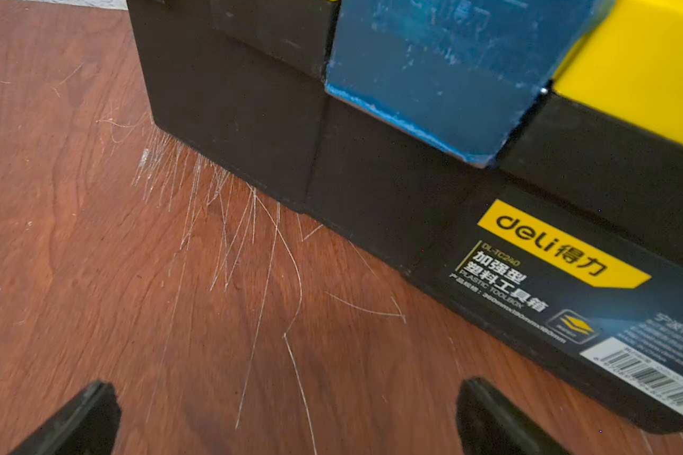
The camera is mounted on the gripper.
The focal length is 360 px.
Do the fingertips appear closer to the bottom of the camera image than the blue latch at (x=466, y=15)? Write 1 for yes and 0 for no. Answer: 1.
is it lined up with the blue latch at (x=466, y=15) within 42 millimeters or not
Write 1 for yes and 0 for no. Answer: 0
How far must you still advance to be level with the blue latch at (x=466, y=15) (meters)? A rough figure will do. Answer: Close to 0.05 meters.
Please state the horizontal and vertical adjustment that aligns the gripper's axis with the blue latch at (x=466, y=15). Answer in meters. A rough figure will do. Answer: It's 0.05 meters to the right and 0.09 meters up.
